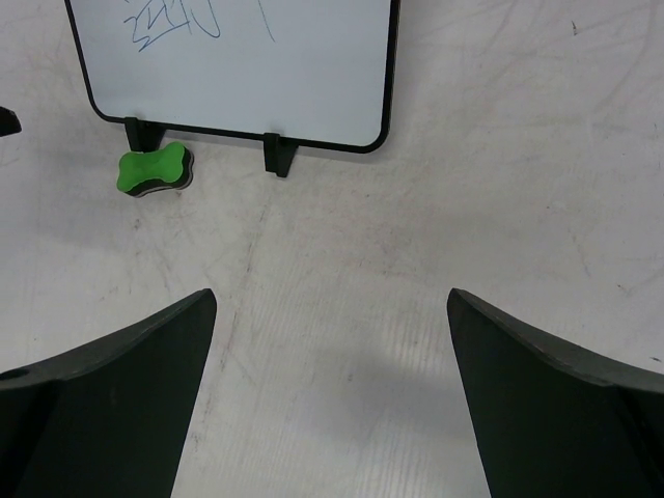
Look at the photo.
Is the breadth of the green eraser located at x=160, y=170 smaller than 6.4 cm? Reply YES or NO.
YES
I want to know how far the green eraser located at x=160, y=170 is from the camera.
36 cm
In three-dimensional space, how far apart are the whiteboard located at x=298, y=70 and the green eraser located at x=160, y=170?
16 cm
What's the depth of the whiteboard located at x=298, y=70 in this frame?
29 cm
